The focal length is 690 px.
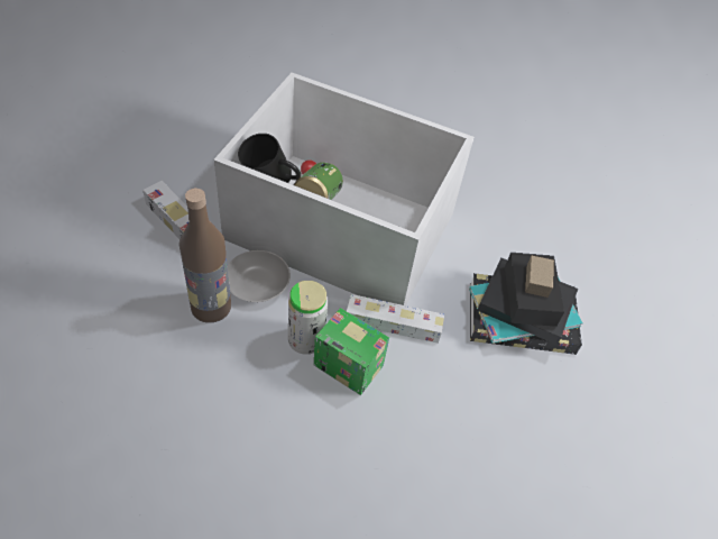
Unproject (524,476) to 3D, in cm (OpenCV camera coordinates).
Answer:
(27.7, 34.6, 116.0)

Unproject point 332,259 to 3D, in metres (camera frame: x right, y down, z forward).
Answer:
(-0.050, -0.018, 1.315)

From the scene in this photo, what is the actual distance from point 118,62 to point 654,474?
1525 mm

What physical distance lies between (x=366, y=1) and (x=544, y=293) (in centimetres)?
117.9

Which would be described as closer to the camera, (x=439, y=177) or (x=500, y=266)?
(x=500, y=266)

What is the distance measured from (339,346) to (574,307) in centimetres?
48.9

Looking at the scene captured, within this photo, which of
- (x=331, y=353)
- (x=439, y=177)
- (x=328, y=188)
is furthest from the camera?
(x=439, y=177)

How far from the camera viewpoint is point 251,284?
4.439 ft

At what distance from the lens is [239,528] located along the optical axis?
1069 mm

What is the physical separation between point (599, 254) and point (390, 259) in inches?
20.44

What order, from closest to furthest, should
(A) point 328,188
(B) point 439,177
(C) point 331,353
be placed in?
(C) point 331,353, (A) point 328,188, (B) point 439,177

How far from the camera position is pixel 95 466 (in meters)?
1.109

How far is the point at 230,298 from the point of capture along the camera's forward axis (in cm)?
130.5

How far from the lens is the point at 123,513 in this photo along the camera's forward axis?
1068mm

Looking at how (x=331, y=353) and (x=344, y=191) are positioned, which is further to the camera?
(x=344, y=191)

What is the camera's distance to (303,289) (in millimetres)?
1182

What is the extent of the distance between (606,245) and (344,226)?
0.625 m

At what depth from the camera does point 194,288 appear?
3.986 ft

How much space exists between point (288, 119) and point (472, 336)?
0.603 m

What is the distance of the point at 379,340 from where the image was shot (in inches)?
46.73

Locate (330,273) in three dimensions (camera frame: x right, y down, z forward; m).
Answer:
(-0.056, 0.008, 1.349)

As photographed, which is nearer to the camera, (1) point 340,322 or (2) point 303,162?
(1) point 340,322

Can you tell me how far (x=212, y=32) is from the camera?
186.8 cm
